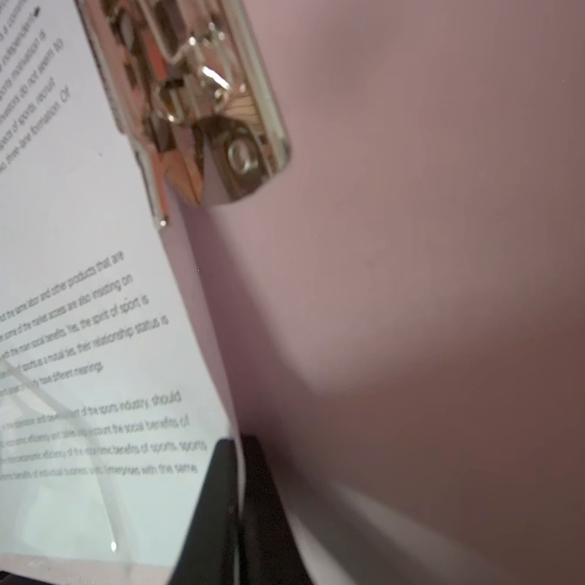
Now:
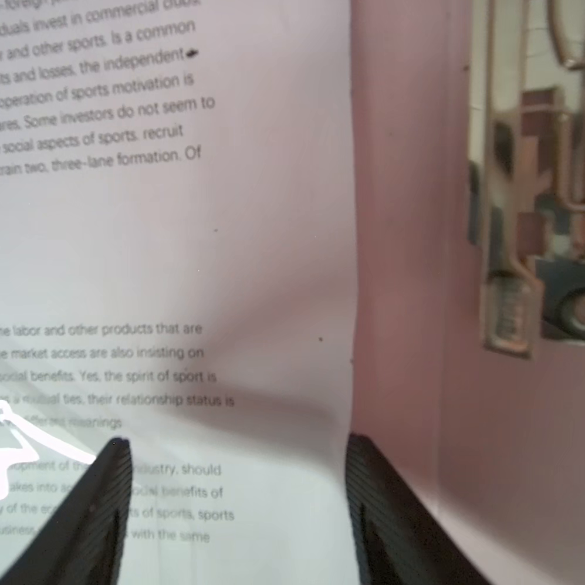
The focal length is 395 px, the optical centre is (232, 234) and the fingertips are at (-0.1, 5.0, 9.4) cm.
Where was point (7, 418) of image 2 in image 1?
[40, 379]
